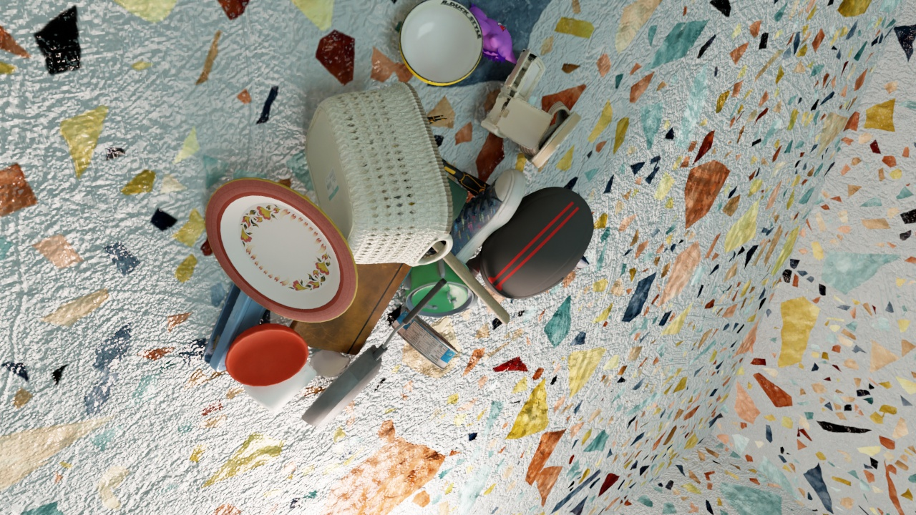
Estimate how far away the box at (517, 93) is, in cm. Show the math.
Edge pixels: (539, 57), (495, 135)
Actual span parallel to the image plane ≈ 14.4 cm
Span in the image = √((539 - 495)² + (135 - 57)²) = 90 px
Focal length ≈ 660 px
Depth = focal length × actual span / span in the image = 660 × 14.4 / 90 = 105.6 cm
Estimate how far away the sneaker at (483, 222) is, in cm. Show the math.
Edge pixels: (525, 176), (451, 251)
Actual span parallel to the image plane ≈ 18.5 cm
Span in the image = √((525 - 451)² + (251 - 176)²) = 105 px
Depth = focal length × actual span / span in the image = 660 × 18.5 / 105 = 116.3 cm
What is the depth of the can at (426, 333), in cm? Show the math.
Edge pixels: (391, 311), (449, 362)
Actual span parallel to the image plane ≈ 14.5 cm
Span in the image = √((449 - 391)² + (362 - 311)²) = 77 px
Depth = focal length × actual span / span in the image = 660 × 14.5 / 77 = 124.3 cm
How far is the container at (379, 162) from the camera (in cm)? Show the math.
Edge pixels: (381, 87), (381, 263)
Actual span parallel to the image plane ≈ 23.9 cm
Span in the image = 263 - 87 = 176 px
Depth = focal length × actual span / span in the image = 660 × 23.9 / 176 = 89.6 cm
